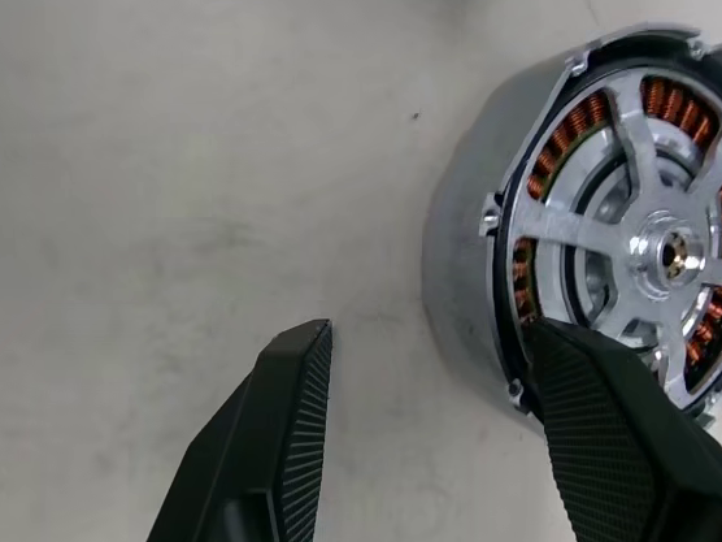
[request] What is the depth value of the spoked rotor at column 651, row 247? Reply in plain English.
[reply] About 0.108 m.
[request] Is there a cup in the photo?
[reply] No, there isn't.
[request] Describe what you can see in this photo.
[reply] A round metal part that looks like an electric motor sits on a pale, slightly smudged surface at the right, with copper windings showing between its spokes. Two dark, ridged gripper fingers reach in from the bottom edge, and the right one overlaps the metal part.
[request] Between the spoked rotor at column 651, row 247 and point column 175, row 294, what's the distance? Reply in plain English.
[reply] Just about 0.097 m.
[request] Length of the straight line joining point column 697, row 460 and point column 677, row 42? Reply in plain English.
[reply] Roughly 0.086 m in a straight line.
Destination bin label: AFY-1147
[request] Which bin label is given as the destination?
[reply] The destination bin label is AFY-1147.
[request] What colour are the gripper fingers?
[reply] Black.
